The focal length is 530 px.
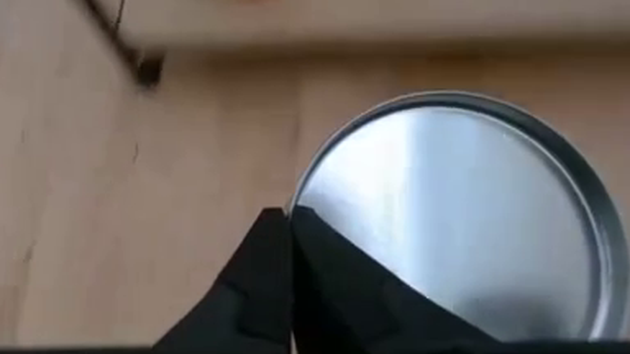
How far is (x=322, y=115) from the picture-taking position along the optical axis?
0.936 ft

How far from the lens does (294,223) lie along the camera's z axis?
0.096 m

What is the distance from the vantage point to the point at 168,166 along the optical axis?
0.276 m

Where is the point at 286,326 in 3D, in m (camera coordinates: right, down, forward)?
(-0.004, 0.017, 0.062)

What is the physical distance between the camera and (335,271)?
0.255 ft

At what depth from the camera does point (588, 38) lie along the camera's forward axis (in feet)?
0.839

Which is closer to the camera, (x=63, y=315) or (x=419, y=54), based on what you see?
(x=63, y=315)

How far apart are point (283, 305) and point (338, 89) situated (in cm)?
23.3

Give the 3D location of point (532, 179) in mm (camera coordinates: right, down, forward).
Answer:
(42, 0, 109)

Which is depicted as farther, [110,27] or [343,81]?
[343,81]

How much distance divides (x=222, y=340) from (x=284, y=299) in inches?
0.50

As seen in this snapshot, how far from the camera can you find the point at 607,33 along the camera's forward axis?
0.832 ft

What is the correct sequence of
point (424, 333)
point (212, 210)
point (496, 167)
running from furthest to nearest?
point (212, 210) > point (496, 167) > point (424, 333)

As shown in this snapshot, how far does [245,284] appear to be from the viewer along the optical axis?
0.071 m

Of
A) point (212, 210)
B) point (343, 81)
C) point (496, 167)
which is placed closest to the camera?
point (496, 167)

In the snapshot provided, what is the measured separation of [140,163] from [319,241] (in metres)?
0.212

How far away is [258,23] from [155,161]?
9.2cm

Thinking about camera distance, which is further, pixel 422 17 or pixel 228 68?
pixel 228 68

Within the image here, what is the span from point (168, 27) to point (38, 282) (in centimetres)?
14.6

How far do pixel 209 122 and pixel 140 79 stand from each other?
0.047 metres

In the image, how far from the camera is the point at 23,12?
31.6 cm

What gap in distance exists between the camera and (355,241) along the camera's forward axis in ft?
0.336

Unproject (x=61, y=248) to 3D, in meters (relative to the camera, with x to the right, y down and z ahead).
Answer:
(-0.131, 0.037, 0.261)
